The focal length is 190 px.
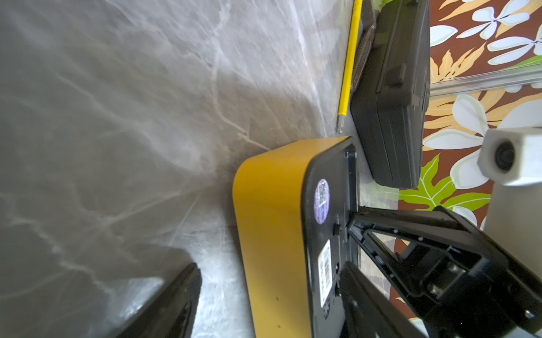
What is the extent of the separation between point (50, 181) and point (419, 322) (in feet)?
2.47

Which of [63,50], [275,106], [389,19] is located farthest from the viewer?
[389,19]

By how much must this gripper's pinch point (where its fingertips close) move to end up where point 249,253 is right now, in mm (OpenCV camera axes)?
(-11, -6, 9)

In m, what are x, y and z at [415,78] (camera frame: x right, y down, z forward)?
(0.163, -0.093, 0.213)

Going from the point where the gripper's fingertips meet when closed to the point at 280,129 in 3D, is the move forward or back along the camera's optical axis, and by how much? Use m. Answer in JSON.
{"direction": "forward", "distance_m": 0.048}

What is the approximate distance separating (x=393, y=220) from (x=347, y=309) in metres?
0.09

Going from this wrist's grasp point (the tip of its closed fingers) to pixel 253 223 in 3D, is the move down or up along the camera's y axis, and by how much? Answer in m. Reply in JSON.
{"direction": "up", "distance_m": 0.024}

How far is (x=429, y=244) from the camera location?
0.13 m

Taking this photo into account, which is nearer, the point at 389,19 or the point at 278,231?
the point at 278,231

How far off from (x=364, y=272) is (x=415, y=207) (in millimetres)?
379

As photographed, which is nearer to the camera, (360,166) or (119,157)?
(119,157)

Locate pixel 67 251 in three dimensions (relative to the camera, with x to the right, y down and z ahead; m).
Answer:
(-0.068, 0.027, 0.064)

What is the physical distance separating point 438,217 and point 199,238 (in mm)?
182

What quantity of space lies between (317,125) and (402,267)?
13.6 centimetres

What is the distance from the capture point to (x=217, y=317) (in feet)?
0.36

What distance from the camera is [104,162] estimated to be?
6.9 centimetres

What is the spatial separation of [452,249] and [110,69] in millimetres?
210

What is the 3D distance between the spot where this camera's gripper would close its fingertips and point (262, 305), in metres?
0.03

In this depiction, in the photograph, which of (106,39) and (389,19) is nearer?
(106,39)

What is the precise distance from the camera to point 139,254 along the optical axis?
79 mm

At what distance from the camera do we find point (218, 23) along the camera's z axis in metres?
0.10

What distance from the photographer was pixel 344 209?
146mm

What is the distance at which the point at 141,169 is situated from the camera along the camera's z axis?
0.08 meters

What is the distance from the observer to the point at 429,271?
14.0 cm

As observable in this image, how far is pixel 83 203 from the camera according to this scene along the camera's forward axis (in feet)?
0.22

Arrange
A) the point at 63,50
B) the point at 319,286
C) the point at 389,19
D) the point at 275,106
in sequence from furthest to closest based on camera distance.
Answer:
the point at 389,19 > the point at 275,106 > the point at 319,286 > the point at 63,50

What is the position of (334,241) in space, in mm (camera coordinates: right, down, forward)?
(42, 44, 122)
